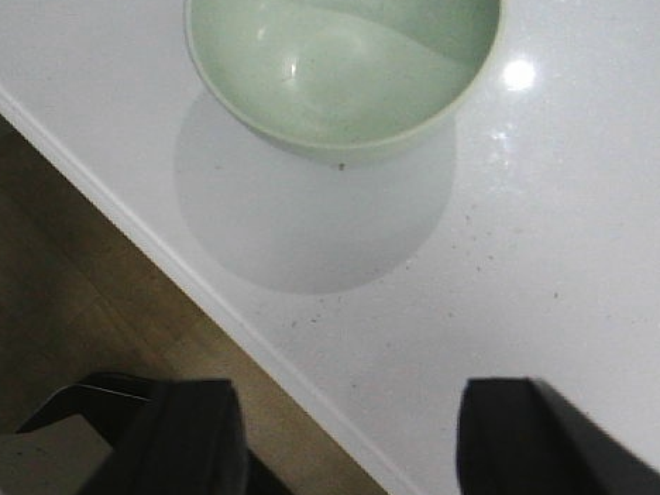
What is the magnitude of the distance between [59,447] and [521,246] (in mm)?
677

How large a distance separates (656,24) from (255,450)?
89.5cm

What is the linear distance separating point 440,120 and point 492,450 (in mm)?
185

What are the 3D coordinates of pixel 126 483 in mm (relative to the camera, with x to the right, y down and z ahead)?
(-25, 29, 87)

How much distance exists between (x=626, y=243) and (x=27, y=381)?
1.098 meters

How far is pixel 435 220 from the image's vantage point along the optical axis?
324 millimetres

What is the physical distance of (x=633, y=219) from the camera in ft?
1.046

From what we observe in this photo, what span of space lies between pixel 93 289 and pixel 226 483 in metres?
1.190

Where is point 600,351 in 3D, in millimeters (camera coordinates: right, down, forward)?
(117, 45, 301)

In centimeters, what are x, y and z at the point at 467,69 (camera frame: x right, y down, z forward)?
(5.9, -7.6, 29.7)

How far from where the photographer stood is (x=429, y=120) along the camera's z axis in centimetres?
25.9

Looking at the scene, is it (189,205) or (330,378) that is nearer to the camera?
(330,378)

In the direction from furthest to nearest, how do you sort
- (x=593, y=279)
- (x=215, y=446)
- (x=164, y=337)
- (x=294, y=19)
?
1. (x=164, y=337)
2. (x=294, y=19)
3. (x=593, y=279)
4. (x=215, y=446)

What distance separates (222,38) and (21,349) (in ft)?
3.423

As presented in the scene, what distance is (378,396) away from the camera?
0.302m

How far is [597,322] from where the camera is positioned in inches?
12.02

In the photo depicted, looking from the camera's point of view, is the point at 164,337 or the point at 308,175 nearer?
the point at 308,175

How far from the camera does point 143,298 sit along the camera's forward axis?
3.968 ft

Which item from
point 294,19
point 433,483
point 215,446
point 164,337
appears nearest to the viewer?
point 215,446

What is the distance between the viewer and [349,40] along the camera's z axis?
0.339 meters

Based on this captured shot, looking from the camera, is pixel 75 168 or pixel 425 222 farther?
pixel 75 168

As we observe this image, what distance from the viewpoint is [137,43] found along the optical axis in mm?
365

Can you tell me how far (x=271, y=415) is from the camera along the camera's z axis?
1100mm
